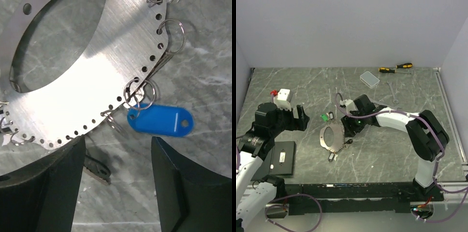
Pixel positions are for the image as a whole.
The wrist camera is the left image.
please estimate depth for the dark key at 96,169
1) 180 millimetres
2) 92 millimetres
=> 1
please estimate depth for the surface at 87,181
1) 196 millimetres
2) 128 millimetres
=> 1
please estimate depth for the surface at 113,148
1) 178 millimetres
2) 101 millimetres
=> 1
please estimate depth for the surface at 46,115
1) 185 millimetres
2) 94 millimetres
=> 1
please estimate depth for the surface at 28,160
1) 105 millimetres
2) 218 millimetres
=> 2
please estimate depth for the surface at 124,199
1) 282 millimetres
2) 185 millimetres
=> 2
